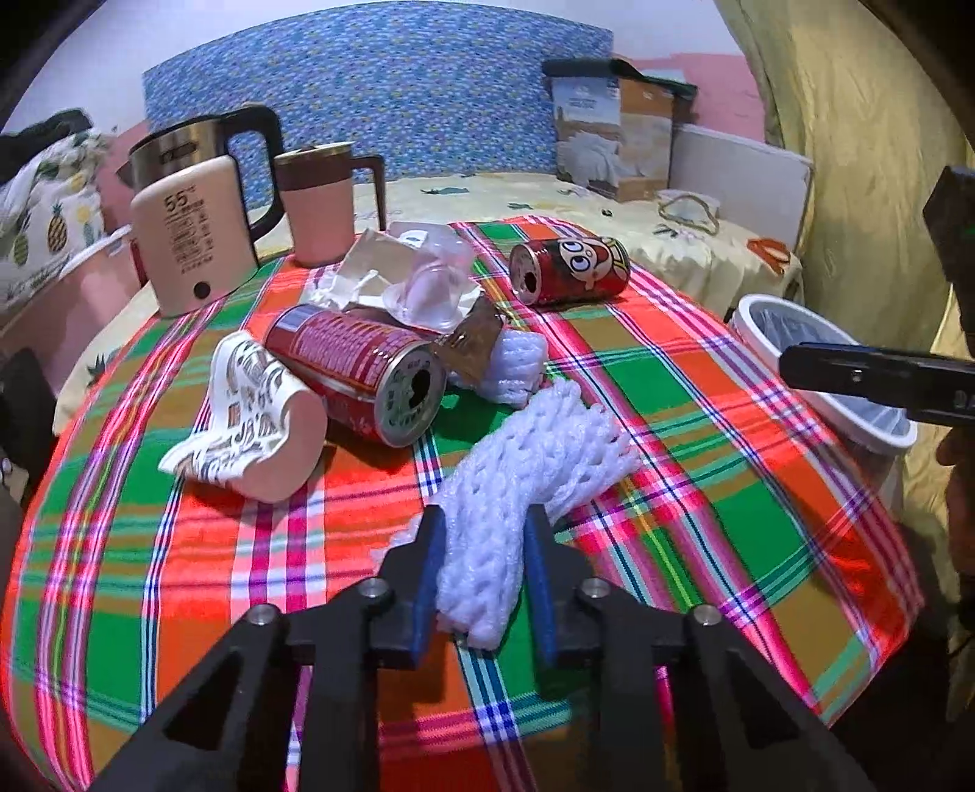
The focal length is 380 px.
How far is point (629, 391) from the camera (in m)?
0.20
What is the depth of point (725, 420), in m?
0.18
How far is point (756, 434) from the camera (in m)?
0.18
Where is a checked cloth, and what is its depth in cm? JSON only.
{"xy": [746, 510], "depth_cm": 14.0}
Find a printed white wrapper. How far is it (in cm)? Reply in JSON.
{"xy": [262, 443], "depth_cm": 13.4}
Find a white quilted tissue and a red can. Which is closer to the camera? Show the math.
White quilted tissue: pixel (519, 353), depth: about 18.2 cm
Red can: pixel (381, 381), depth: about 13.9 cm
Depths: 13.9 < 18.2
Answer: red can
